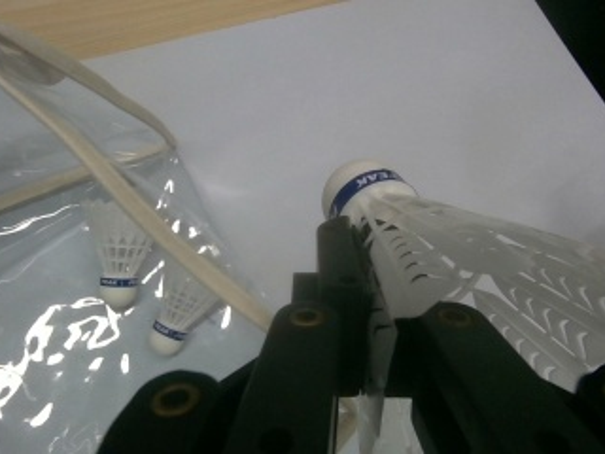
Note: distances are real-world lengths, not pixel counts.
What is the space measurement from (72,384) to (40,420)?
0.029 m

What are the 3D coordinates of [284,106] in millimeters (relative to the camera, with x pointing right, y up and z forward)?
(-18, 121, 413)

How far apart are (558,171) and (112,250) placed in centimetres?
50.4

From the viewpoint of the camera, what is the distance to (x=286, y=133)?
1.332 feet

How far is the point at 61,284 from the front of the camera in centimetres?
31.5

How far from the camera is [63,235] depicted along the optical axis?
325mm

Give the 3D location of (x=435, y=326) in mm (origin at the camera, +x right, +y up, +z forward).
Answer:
(23, -17, 70)

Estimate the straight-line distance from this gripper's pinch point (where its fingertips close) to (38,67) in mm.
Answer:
197

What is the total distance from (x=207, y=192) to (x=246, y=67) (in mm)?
140

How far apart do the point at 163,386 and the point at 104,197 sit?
0.315 m

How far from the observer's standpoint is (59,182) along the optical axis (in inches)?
13.05

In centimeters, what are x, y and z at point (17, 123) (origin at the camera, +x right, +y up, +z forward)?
(-23.1, 8.4, 33.8)

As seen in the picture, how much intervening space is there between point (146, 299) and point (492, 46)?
51.4 cm

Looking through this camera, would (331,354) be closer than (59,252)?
Yes

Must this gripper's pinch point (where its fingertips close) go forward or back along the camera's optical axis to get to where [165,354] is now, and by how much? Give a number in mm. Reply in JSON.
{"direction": "forward", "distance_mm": 194}

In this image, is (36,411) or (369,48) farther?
(369,48)

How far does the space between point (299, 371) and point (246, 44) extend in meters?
0.419

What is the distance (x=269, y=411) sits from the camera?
2.10 inches

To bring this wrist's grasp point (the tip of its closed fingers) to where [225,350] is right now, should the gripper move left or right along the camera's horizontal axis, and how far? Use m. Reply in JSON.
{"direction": "left", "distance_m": 0.074}

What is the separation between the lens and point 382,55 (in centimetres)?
46.9

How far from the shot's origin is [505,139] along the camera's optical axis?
19.21 inches

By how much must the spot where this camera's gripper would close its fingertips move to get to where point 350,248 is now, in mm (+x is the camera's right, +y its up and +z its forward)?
(-1, 2, -15)

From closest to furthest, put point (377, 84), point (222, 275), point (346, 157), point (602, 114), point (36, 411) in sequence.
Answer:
point (222, 275) < point (36, 411) < point (346, 157) < point (377, 84) < point (602, 114)

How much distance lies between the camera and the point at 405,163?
0.437m

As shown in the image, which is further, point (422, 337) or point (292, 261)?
point (292, 261)

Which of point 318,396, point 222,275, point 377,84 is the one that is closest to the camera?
point 318,396

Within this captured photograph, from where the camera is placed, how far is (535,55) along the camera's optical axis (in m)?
0.546
